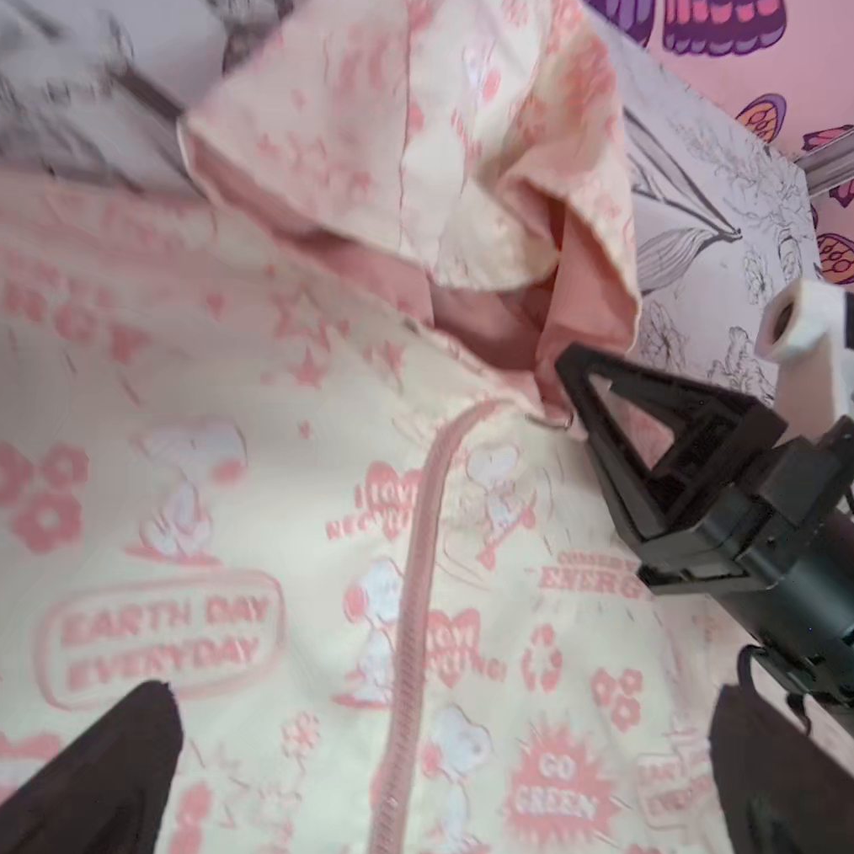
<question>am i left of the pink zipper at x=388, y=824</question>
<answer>No</answer>
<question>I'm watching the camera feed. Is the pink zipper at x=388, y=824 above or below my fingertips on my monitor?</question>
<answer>Below</answer>
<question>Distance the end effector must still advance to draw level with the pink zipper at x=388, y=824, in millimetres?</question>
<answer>61</answer>
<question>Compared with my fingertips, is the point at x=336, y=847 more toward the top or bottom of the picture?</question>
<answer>Bottom</answer>
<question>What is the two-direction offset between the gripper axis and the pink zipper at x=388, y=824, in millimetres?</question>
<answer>24 to the left, 145 down</answer>
